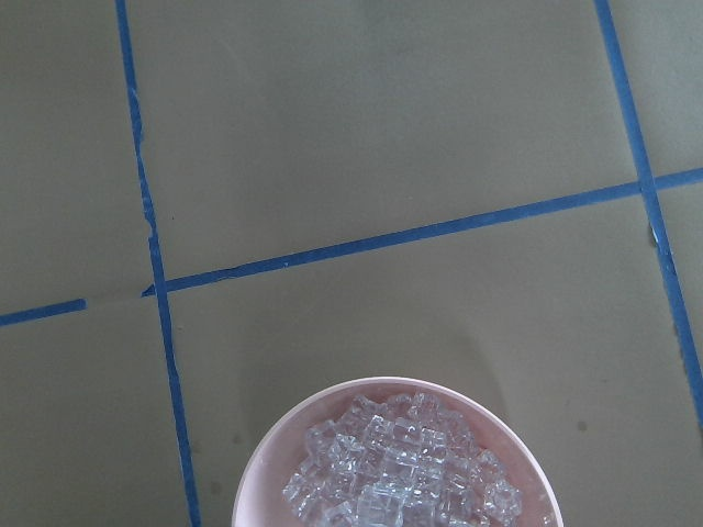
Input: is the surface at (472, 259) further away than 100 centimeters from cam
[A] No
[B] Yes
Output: [A]
